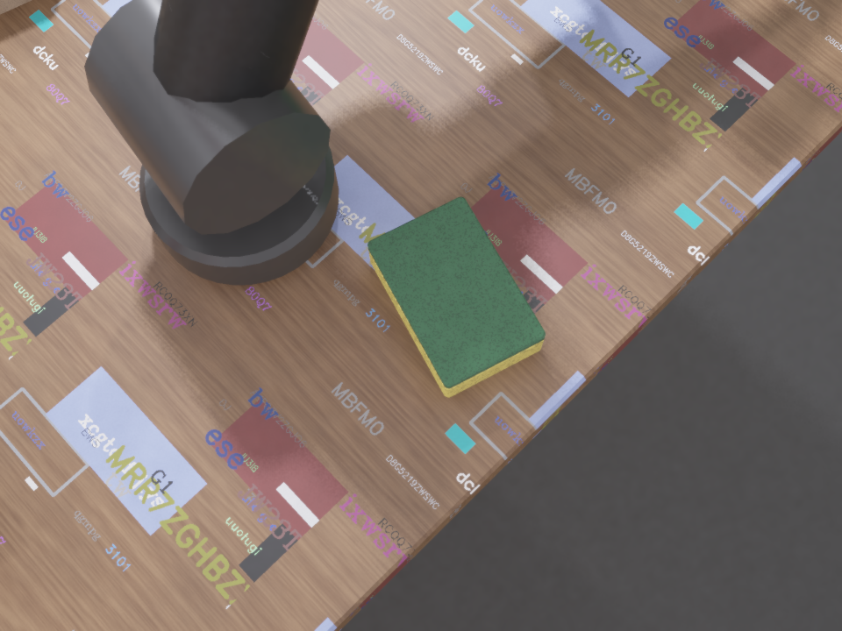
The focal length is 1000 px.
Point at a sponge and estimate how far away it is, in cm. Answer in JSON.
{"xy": [455, 296], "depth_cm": 52.1}
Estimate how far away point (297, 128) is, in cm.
44.9
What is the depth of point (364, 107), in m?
0.587
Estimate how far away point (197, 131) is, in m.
0.429
